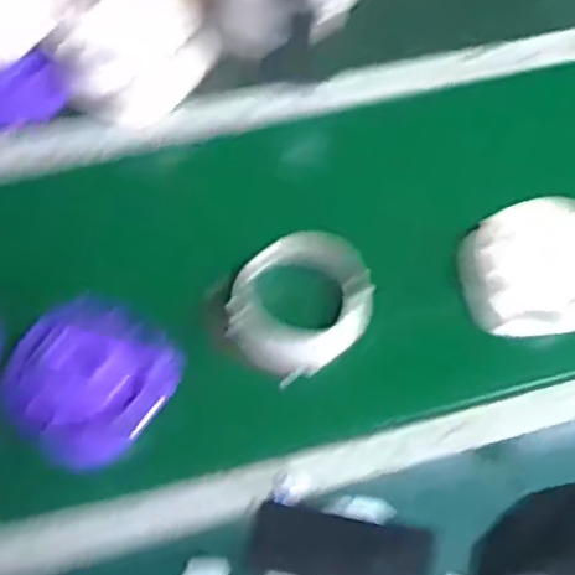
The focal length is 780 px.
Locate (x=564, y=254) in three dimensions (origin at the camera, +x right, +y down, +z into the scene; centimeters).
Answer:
(27.8, -3.3, 76.8)

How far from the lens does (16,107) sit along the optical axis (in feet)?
2.897

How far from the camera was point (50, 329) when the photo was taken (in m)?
0.750

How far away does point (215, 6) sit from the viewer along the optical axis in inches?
35.40

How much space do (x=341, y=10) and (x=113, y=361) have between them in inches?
18.59

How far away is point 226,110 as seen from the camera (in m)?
0.956

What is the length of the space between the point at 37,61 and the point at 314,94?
317 millimetres

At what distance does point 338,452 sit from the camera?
2.376 feet

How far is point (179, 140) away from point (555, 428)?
53.9cm

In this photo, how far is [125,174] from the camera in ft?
3.079

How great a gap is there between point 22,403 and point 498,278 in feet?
1.543

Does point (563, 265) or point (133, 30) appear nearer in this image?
point (563, 265)

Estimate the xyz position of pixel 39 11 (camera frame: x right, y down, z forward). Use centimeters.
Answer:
(-25.7, -28.5, 85.5)

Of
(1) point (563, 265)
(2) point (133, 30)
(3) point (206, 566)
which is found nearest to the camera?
(3) point (206, 566)

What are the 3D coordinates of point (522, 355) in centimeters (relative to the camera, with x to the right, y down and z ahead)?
(42.1, 12.1, 136.2)

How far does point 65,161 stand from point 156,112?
0.116 m

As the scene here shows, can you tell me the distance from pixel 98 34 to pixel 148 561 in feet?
1.735

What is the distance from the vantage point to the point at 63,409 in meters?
0.704

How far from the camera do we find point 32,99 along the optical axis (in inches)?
34.63

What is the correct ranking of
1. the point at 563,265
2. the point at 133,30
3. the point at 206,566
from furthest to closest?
1. the point at 133,30
2. the point at 563,265
3. the point at 206,566

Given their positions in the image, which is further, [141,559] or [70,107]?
[70,107]

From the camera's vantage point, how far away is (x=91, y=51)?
2.752ft
